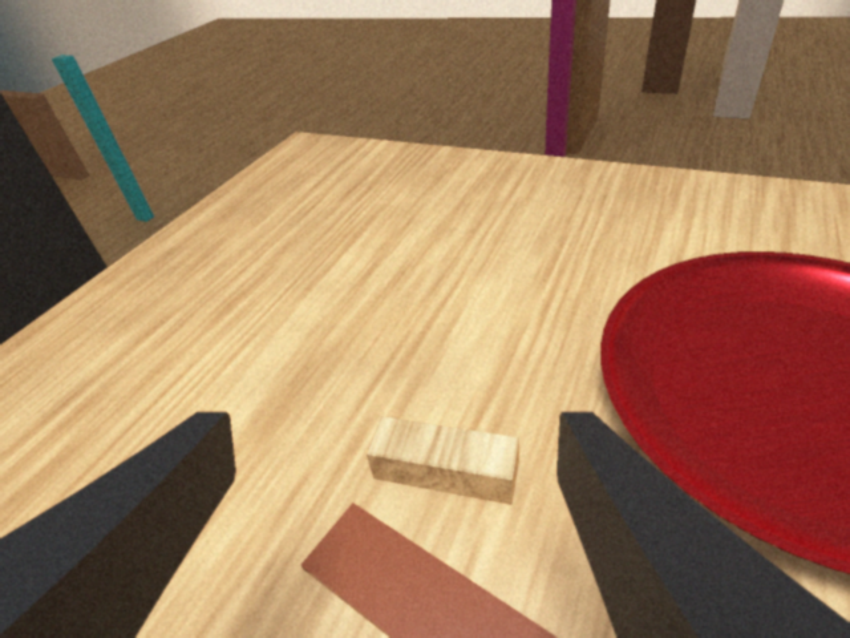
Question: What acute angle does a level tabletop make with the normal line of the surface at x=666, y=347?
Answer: Approximately 88 degrees.

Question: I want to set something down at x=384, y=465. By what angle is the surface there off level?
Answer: Approximately 90 degrees.

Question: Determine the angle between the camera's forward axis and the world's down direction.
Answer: Approximately 49 degrees.

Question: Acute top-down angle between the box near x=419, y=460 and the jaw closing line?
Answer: Approximately 14 degrees.

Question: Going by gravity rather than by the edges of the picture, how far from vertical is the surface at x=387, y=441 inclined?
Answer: Approximately 90 degrees.

